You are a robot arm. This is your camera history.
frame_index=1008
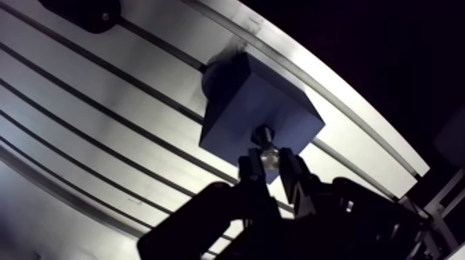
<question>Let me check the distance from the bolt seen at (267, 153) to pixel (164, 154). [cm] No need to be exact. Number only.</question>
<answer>17</answer>
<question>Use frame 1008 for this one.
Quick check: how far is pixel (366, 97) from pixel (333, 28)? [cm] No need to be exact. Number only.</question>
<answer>9</answer>
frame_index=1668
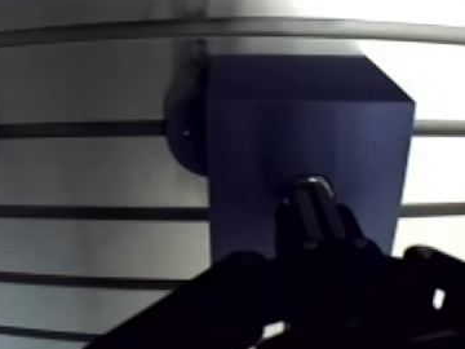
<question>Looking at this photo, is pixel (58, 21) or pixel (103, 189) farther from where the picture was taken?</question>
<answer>pixel (103, 189)</answer>
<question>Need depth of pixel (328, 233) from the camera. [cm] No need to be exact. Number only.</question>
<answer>15</answer>
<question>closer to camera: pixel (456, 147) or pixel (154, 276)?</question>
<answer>pixel (456, 147)</answer>
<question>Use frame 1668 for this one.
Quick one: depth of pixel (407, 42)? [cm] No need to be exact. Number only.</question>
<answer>22</answer>
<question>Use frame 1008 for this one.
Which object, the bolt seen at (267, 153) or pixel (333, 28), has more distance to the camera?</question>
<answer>pixel (333, 28)</answer>
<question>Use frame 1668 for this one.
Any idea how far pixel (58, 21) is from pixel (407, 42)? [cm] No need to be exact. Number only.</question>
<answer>17</answer>
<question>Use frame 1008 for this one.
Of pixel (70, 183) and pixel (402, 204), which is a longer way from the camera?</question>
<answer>pixel (402, 204)</answer>
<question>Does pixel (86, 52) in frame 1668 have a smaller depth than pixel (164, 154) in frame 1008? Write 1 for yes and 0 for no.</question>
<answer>1</answer>
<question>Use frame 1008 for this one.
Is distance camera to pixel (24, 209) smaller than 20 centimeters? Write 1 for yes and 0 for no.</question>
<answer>0</answer>
